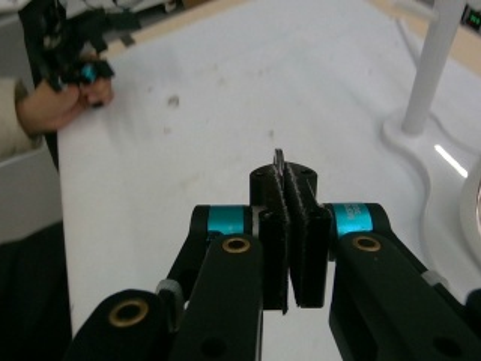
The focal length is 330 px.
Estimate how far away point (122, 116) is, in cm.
45.0
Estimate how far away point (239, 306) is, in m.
0.054
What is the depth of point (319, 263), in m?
0.082
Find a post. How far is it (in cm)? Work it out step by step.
Pixel: (432, 60)
Edges: (419, 62), (442, 68)
Apparent span = √((442 − 419)² + (68 − 62)²) = 24 px
Real span ≈ 2.0 cm
Depth = focal length × real span / apparent span = 330 × 2.0 / 24 = 27.5 cm
